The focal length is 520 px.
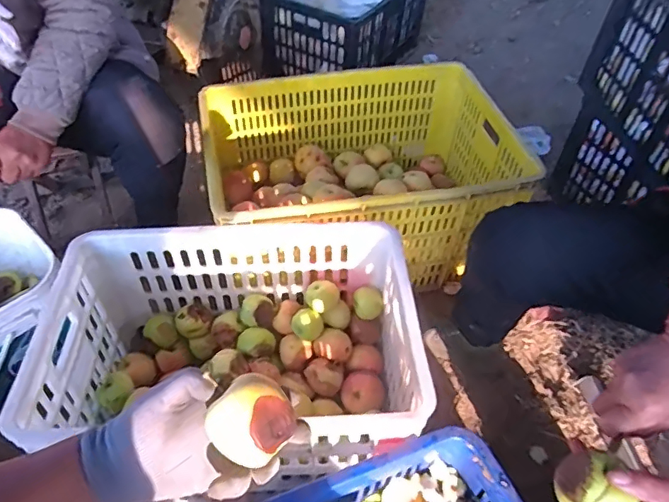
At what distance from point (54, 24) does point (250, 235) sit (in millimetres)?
465

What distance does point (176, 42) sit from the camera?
1.386 metres

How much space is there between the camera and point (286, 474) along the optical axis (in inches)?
29.25

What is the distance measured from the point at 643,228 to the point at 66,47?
2.898ft

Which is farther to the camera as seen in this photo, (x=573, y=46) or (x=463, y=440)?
(x=573, y=46)

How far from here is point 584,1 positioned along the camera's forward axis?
7.221ft

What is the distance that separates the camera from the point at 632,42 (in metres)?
1.010

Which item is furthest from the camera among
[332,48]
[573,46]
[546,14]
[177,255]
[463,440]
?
[546,14]

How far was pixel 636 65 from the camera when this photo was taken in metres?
1.008

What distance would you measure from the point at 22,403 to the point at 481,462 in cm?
58.1

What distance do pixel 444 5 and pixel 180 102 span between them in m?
1.174

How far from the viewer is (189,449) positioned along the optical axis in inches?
16.41

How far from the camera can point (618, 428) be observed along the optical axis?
488 mm

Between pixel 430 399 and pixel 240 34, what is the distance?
4.151 feet

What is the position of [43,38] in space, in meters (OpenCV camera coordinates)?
(-0.473, -0.345, 0.847)

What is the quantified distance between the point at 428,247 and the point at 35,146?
721 millimetres

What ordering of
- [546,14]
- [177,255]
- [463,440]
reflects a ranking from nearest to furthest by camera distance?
[463,440], [177,255], [546,14]

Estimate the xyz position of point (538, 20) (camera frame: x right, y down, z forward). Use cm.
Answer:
(82.2, -93.1, 210.0)

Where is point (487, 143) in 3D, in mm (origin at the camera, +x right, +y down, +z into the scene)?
(339, -239, 1152)

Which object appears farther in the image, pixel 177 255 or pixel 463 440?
pixel 177 255

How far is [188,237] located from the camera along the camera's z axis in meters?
0.872

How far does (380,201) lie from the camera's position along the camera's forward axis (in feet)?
2.973

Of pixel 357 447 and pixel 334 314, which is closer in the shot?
pixel 357 447
